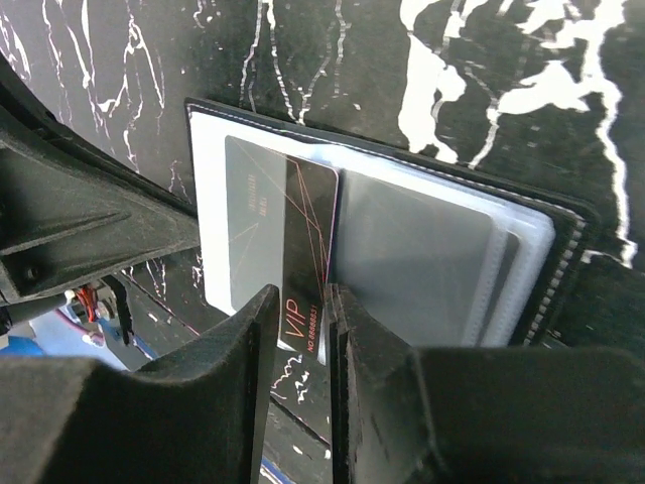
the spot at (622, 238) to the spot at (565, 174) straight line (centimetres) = 2.0
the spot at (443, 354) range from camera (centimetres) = 3.4
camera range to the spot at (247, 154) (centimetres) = 15.1
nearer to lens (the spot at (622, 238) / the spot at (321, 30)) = spot at (622, 238)
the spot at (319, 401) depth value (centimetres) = 20.2
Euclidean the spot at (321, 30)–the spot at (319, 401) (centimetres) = 16.7
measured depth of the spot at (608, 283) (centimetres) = 10.1
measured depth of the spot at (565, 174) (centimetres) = 9.8
